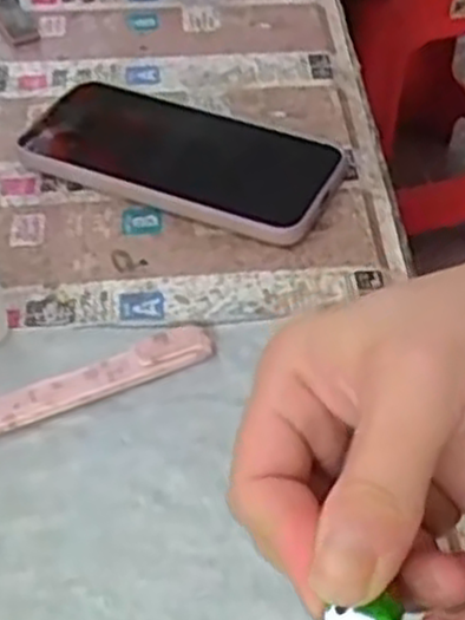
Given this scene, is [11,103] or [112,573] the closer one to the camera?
[112,573]

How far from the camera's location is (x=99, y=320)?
16.10 inches

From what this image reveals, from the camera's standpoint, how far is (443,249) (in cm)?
159.6

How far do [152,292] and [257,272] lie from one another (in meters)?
0.05

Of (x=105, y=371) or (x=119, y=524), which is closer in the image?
(x=119, y=524)

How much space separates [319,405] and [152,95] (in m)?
0.36

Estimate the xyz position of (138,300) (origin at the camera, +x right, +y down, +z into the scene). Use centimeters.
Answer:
(-4.3, -0.4, 41.7)

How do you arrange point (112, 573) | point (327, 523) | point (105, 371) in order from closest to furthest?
point (327, 523)
point (112, 573)
point (105, 371)

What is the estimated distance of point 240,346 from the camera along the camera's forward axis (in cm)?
39.3

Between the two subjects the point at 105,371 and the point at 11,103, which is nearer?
the point at 105,371

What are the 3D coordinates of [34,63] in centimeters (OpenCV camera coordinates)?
(-11.9, -14.8, 56.9)

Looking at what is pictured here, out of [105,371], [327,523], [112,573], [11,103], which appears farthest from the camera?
[11,103]

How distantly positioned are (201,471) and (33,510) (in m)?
0.06

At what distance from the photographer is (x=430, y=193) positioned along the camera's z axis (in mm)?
1547

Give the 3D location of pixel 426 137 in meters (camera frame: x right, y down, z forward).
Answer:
(0.418, -0.366, 1.936)

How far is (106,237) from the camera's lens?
44.8 cm

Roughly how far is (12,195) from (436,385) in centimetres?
33.7

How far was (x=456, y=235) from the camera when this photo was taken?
159.9 centimetres

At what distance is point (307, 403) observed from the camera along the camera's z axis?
0.692 feet

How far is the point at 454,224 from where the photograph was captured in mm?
1592

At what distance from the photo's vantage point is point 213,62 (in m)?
0.57

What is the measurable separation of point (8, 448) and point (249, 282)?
0.442 feet

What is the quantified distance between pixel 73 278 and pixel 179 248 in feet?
0.17
